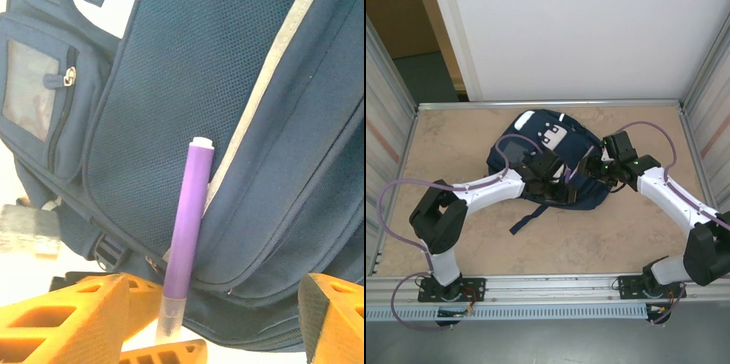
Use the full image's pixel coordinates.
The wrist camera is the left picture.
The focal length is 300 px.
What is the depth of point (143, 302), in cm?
20.0
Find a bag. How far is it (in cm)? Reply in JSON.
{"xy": [315, 114], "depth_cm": 15.0}
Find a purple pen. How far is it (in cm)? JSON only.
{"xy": [184, 228], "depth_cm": 18.2}
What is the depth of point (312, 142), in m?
0.151
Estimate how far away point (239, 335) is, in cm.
18.5
